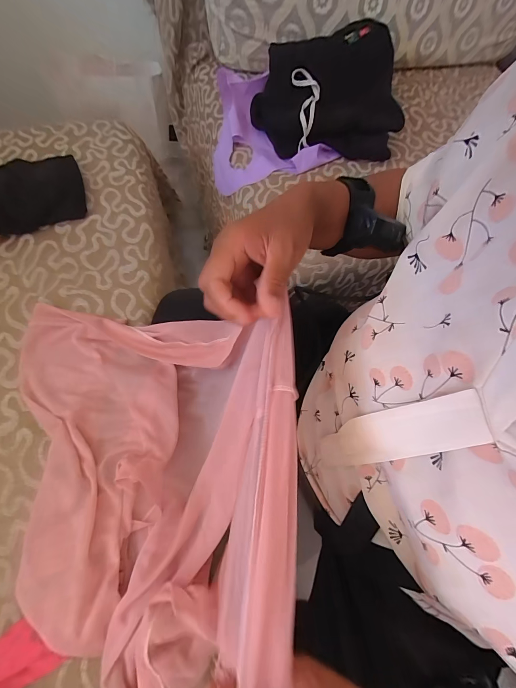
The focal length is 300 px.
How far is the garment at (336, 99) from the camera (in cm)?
58.9
